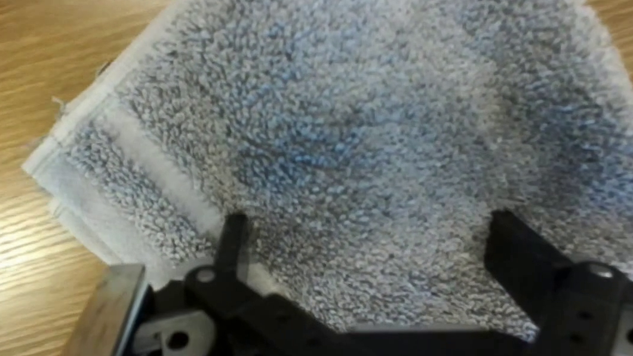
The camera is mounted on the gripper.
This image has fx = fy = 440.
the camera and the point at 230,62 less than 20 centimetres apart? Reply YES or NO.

YES

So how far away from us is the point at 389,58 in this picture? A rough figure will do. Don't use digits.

Fifteen centimetres

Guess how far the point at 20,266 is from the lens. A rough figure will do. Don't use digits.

Eighteen centimetres

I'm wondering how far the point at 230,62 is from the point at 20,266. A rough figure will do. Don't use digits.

Thirteen centimetres

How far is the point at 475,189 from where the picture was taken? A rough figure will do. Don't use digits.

Sixteen centimetres

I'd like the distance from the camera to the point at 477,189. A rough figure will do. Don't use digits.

Sixteen centimetres

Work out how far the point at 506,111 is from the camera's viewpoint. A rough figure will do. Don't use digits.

Fifteen centimetres

